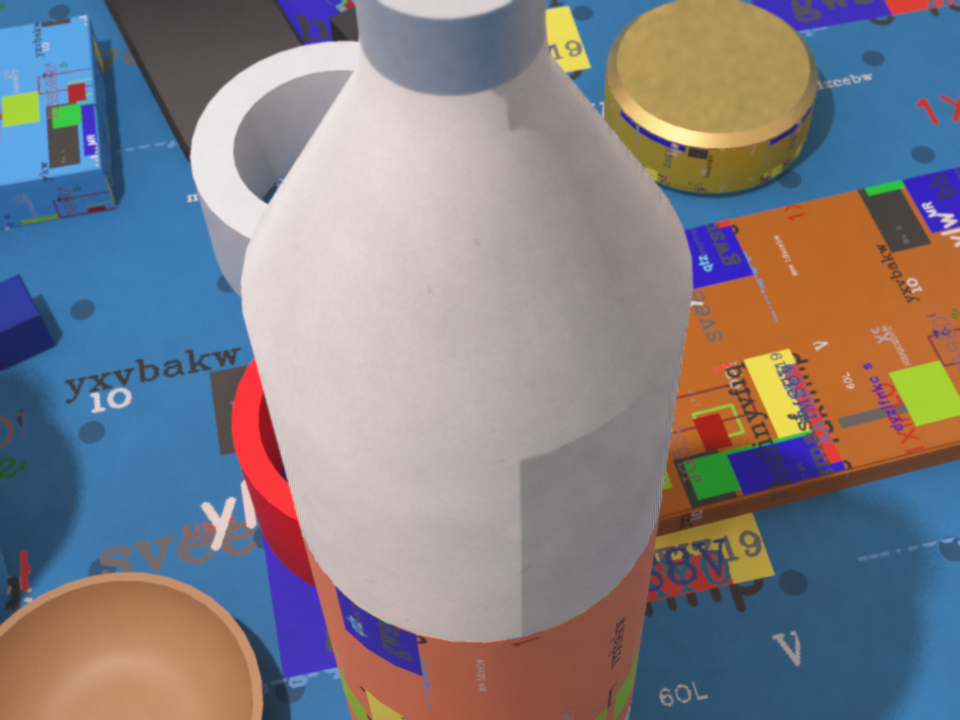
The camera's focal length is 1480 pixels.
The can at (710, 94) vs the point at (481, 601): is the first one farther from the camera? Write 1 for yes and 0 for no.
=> 1
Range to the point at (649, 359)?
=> The camera sees the point at (649, 359) at a depth of 27.1 cm.
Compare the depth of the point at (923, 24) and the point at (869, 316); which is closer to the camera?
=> Of the point at (923, 24) and the point at (869, 316), the lower depth value goes to the point at (869, 316).
